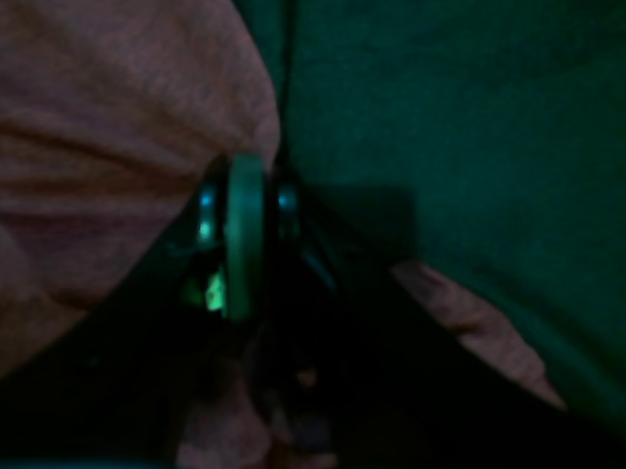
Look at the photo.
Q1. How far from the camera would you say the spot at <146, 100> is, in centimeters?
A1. It's roughly 10.4 cm from the lens.

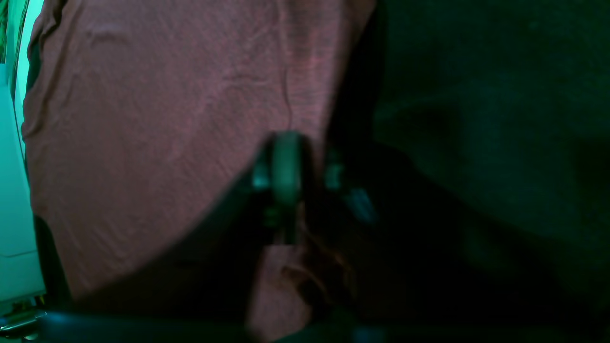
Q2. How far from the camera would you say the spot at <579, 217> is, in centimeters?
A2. It's roughly 7.6 cm from the lens.

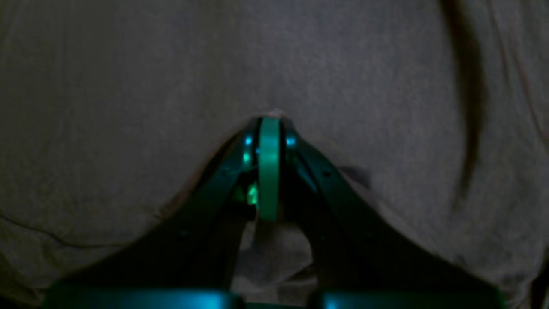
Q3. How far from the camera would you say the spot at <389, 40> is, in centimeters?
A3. It's roughly 14.3 cm from the lens.

